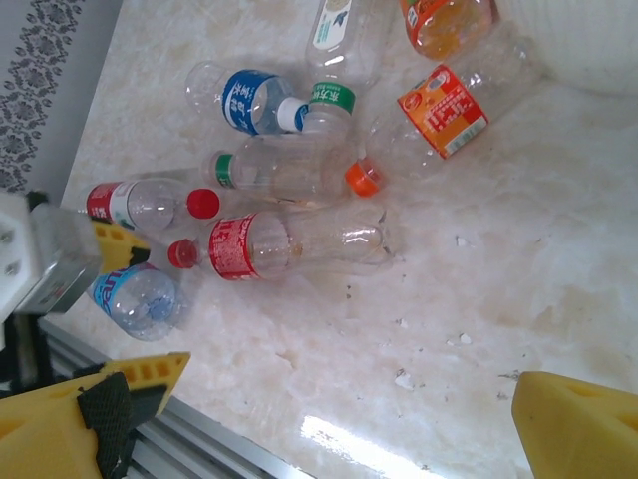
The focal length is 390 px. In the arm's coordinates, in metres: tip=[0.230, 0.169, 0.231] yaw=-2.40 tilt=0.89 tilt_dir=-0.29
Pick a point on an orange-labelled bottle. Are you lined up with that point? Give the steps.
Orange-labelled bottle: pixel (445, 110)
Spot straight below the gripper: (488, 366)
Gap right in the picture ≈ 0.002 m
Gap up in the picture ≈ 0.172 m
Picture right, in the arm's axes = (cos(yaw), sin(yaw)) = (cos(-2.40), sin(-2.40)) = (-0.737, -0.675)
Picture up, in the arm's axes = (-sin(yaw), cos(yaw)) = (0.675, -0.737)
Move = gap right × picture right + gap up × picture up = 0.002 × (-0.737, -0.675) + 0.172 × (0.675, -0.737) = (0.115, -0.128) m
New position = tip + move = (0.230, 0.169) + (0.115, -0.128) = (0.345, 0.041) m
Distance to move = √(0.115² + (-0.128)²) = 0.172 m
Lined up (within 0.02 m)? 0.172 ≥ 0.02, so no
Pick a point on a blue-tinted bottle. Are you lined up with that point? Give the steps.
Blue-tinted bottle: pixel (140, 300)
Spot straight below the gripper: (488, 366)
Gap right in the picture ≈ -0.316 m
Gap up in the picture ≈ 0.063 m
Picture right, in the arm's axes = (cos(yaw), sin(yaw)) = (cos(-2.40), sin(-2.40)) = (-0.737, -0.675)
Picture up, in the arm's axes = (-sin(yaw), cos(yaw)) = (0.675, -0.737)
Move = gap right × picture right + gap up × picture up = -0.316 × (-0.737, -0.675) + 0.063 × (0.675, -0.737) = (0.275, 0.167) m
New position = tip + move = (0.230, 0.169) + (0.275, 0.167) = (0.505, 0.336) m
Distance to move = √(0.275² + 0.167²) = 0.322 m
Lined up (within 0.02 m)? 0.322 ≥ 0.02, so no
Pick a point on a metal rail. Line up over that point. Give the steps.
Metal rail: pixel (200, 440)
Spot straight below the gripper: (488, 366)
Gap right in the picture ≈ -0.284 m
Gap up in the picture ≈ -0.075 m
Picture right, in the arm's axes = (cos(yaw), sin(yaw)) = (cos(-2.40), sin(-2.40)) = (-0.737, -0.675)
Picture up, in the arm's axes = (-sin(yaw), cos(yaw)) = (0.675, -0.737)
Move = gap right × picture right + gap up × picture up = -0.284 × (-0.737, -0.675) + (-0.075) × (0.675, -0.737) = (0.159, 0.247) m
New position = tip + move = (0.230, 0.169) + (0.159, 0.247) = (0.389, 0.416) m
Distance to move = √(0.159² + 0.247²) = 0.294 m
Already lined up (within 0.02 m)? 0.294 ≥ 0.02, so no
